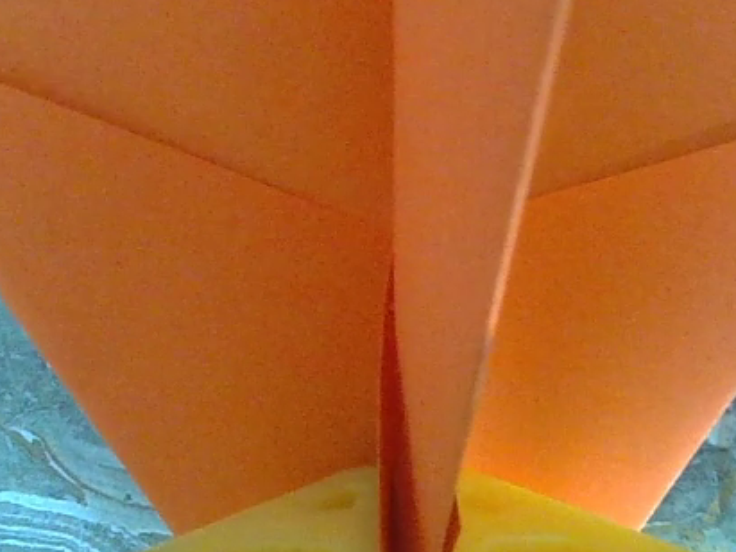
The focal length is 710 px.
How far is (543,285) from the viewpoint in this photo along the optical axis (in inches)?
3.13

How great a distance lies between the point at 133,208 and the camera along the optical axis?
85mm

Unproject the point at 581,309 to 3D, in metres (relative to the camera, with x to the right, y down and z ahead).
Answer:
(0.024, 0.004, 0.079)

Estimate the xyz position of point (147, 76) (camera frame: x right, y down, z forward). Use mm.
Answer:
(-25, -23, 80)

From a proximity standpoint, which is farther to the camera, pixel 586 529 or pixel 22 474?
pixel 22 474

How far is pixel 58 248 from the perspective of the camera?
3.48 inches

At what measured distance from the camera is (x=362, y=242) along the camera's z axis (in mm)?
83

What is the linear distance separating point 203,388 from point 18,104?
0.134ft

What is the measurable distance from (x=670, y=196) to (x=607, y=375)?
2.2 centimetres

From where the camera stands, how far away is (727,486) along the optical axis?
8.4 cm

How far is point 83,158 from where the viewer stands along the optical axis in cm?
8.4

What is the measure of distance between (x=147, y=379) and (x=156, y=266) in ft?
0.051

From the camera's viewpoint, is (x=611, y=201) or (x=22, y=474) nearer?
(x=611, y=201)

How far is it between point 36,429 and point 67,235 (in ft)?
0.115

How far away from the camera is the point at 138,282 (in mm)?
88

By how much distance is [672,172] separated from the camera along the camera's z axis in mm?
72

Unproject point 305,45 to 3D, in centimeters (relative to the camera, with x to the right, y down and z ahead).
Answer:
(-0.7, -2.5, 7.6)

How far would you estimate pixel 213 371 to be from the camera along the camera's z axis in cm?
9.1

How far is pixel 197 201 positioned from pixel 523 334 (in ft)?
0.136

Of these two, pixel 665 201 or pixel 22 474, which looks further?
pixel 22 474

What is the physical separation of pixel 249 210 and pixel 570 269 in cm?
3.8
